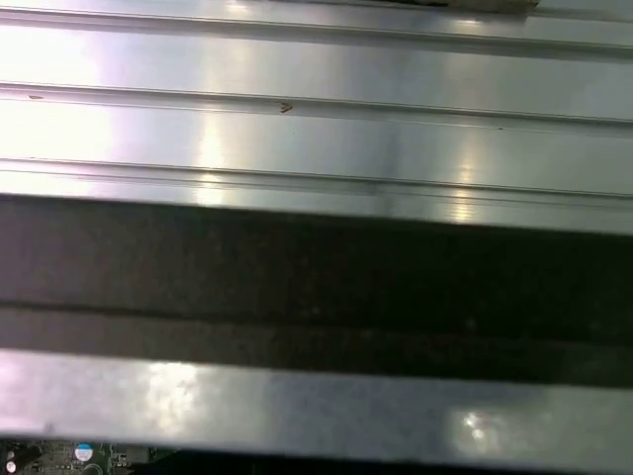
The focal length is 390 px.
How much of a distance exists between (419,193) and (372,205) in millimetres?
27

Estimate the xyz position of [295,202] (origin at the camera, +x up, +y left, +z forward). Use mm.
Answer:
(22, 10, 217)

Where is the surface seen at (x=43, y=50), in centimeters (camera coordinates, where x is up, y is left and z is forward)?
(10.2, 14.5, 20.8)

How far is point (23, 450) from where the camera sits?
17.3cm

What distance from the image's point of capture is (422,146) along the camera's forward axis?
0.706 feet

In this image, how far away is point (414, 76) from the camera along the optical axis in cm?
21.0

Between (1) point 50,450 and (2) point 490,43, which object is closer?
(1) point 50,450

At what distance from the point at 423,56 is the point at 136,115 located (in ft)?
0.521

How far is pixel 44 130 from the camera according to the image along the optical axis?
8.34 inches

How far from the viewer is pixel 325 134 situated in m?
0.215

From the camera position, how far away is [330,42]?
0.209m

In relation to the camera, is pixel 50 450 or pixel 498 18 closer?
pixel 50 450

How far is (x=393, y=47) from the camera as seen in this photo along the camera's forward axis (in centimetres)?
21.0

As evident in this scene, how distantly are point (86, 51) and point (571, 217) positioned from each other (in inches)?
11.00

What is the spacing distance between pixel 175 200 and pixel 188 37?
88 mm

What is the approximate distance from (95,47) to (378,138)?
16.0 cm

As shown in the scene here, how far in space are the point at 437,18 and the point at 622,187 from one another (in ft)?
0.454

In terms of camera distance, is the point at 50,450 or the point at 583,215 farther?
the point at 583,215

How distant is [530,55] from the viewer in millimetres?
209

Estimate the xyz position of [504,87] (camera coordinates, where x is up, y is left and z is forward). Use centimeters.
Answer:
(8.3, -10.3, 21.0)

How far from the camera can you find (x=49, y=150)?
212mm
